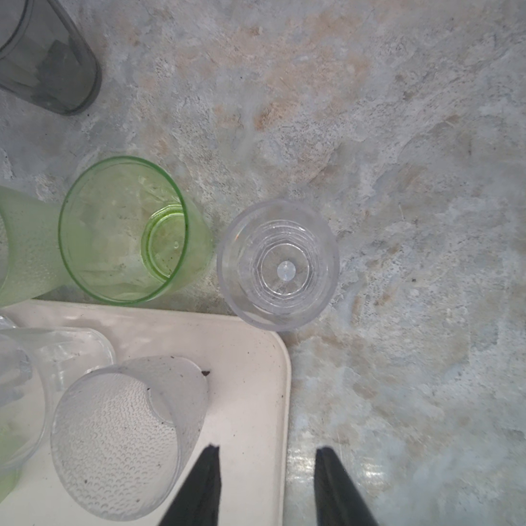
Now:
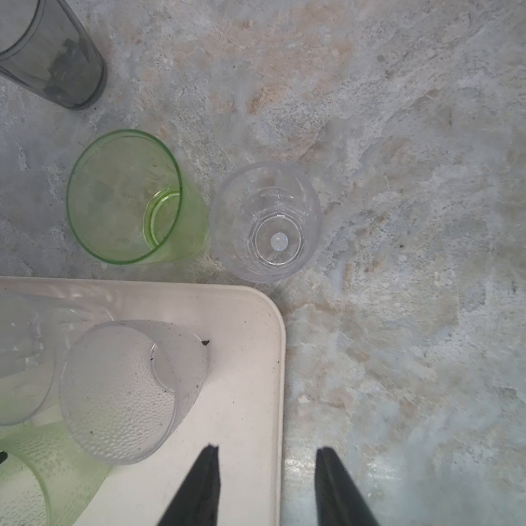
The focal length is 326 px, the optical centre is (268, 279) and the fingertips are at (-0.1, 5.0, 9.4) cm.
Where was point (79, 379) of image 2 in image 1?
[74, 427]
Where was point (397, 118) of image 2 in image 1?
[414, 144]
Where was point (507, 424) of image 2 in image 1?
[514, 466]
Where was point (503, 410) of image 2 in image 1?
[510, 451]
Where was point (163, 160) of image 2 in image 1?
[164, 183]
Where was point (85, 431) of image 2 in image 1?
[78, 481]
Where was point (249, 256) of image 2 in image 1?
[254, 285]
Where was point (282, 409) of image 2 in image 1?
[285, 444]
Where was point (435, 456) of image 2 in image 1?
[440, 496]
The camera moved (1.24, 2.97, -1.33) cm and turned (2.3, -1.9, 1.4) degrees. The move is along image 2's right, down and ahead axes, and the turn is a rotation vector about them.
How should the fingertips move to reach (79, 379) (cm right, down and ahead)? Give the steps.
Same point in image 1: (74, 427)
Lens distortion: small
With the camera's turn undone = (74, 427) rotated by (-2.3, 1.9, -1.4) degrees = (89, 445)
Parallax in y = 445 - 379 = 66 px
Pixels from centre = 445 - 279 = 166 px
Depth = (focal length * move down - pixels from centre * move ahead) / parallax = (326 * 2.97 - 166 * (-1.33)) / 66 = (968.22 - (-220.78)) / 66 = 1189 / 66 = 18.0 cm
Right of the camera ~ -10.4 cm
Down from the camera ~ 5.2 cm
Offset = (right, down, depth) - fingertips = (-10.4, 5.2, 18.0) - (-0.1, 5.0, 9.4) = (-10.3, 0.2, 8.6) cm
Between the fingers? no
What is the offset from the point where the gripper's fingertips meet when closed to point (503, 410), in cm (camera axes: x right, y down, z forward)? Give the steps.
Same point in image 1: (510, 451)
Lens distortion: small
With the camera's turn undone = (510, 451) rotated by (-2.3, 1.9, -1.4) degrees = (538, 466)
Parallax in y = 466 - 410 = 56 px
Pixels from centre = 466 - 279 = 187 px
Depth = (focal length * move down - pixels from centre * move ahead) / parallax = (326 * 2.97 - 187 * (-1.33)) / 56 = (968.22 - (-248.71)) / 56 = 1216.93 / 56 = 21.7 cm
Right of the camera ~ 15.8 cm
Down from the camera ~ 8.2 cm
Offset = (right, down, depth) - fingertips = (15.8, 8.2, 21.7) - (-0.1, 5.0, 9.4) = (15.9, 3.2, 12.3) cm
Between the fingers? no
